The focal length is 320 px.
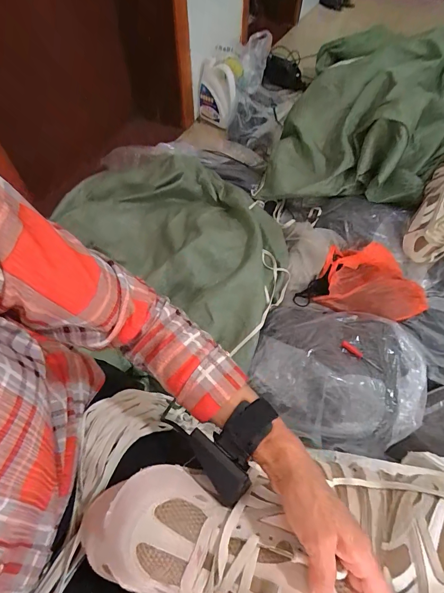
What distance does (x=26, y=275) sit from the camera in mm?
207

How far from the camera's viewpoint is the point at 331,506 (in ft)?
0.82

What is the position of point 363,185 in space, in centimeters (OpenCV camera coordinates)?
(42.4, -33.2, 95.8)

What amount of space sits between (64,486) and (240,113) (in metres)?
1.39

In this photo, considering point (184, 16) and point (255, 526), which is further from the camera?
point (184, 16)

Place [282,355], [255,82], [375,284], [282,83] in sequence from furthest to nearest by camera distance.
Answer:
[282,83], [255,82], [375,284], [282,355]

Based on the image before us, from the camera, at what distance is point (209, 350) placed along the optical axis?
31.8 cm

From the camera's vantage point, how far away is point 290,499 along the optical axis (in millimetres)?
257

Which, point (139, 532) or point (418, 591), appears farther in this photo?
point (418, 591)

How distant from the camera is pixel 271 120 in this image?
129.6 cm

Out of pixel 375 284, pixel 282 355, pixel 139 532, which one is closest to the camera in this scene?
pixel 139 532

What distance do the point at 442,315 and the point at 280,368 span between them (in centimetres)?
45.8

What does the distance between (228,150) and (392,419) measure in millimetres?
1012

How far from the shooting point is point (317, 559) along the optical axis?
0.23m

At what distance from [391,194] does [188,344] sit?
88.6cm

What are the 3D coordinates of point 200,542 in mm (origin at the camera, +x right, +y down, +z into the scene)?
(-18, 205, 266)

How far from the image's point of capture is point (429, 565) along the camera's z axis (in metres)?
0.37

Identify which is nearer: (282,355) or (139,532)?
(139,532)

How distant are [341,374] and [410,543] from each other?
0.29 meters

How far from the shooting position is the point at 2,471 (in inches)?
7.79

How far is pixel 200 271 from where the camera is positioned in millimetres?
783

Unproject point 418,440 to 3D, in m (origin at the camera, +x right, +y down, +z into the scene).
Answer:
(0.414, 0.303, 0.673)

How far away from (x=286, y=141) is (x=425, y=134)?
0.45m
